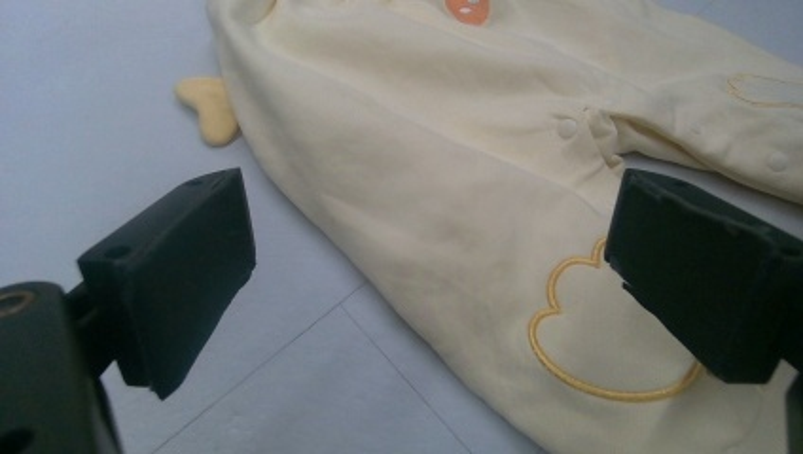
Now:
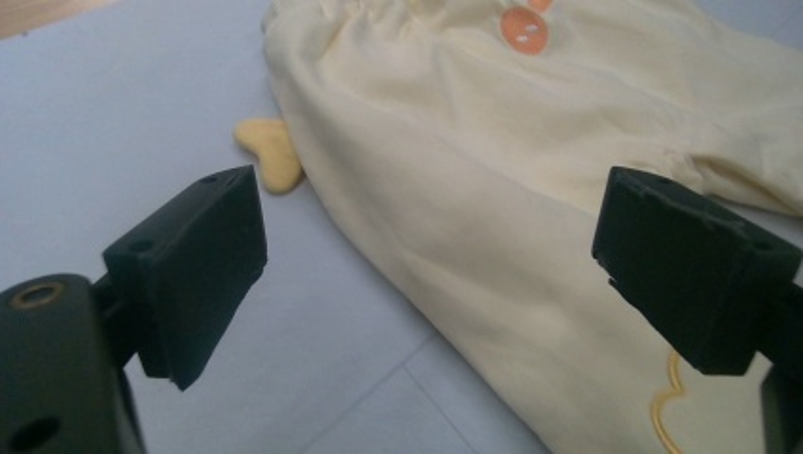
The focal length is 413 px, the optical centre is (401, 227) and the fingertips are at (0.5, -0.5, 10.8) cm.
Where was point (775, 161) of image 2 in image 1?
[687, 119]
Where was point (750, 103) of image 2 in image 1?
[672, 71]
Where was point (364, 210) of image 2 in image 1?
[290, 158]
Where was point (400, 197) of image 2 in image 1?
[325, 144]
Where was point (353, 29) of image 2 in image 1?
out of view
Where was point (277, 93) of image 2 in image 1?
[215, 51]
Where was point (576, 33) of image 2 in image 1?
[517, 6]
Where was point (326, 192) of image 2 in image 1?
[257, 142]
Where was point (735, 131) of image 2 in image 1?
[655, 94]
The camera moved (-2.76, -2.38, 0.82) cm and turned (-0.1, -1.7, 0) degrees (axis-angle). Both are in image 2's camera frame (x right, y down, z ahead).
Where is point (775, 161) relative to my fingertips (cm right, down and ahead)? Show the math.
Match in image 1: (687, 119)
Lens distortion: small
Without the rotation = (687, 119) rotated by (0.1, 1.7, 0) degrees = (706, 116)
Disparity in x = 706 - 775 = -69 px
Pixels from centre = 706 - 401 = 305 px
Depth = (focal length * move right - pixels from centre * move ahead) / disparity = (413 * (-2.76) - 305 * 0.82) / (-69) = (-1139.88 - 250.1) / (-69) = -1389.98 / (-69) = 20.1 cm
Right of the camera ~ 18.4 cm
Down from the camera ~ -3.2 cm
Offset = (right, down, depth) - fingertips = (18.4, -3.2, 20.1) - (0.5, -0.5, 10.8) = (17.9, -2.7, 9.3) cm
Would the fingertips close on that exact spot? no
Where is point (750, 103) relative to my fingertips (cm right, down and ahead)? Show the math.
Match in image 1: (672, 71)
Lens distortion: small
Without the rotation = (672, 71) rotated by (0.1, 1.7, 0) degrees = (690, 67)
Disparity in x = 690 - 750 = -60 px
Pixels from centre = 690 - 401 = 289 px
Depth = (focal length * move right - pixels from centre * move ahead) / disparity = (413 * (-2.76) - 289 * 0.82) / (-60) = (-1139.88 - 236.98) / (-60) = -1376.86 / (-60) = 22.9 cm
Right of the camera ~ 19.6 cm
Down from the camera ~ -7.0 cm
Offset = (right, down, depth) - fingertips = (19.6, -7.0, 22.9) - (0.5, -0.5, 10.8) = (19.1, -6.5, 12.1) cm
Would the fingertips close on that exact spot? no
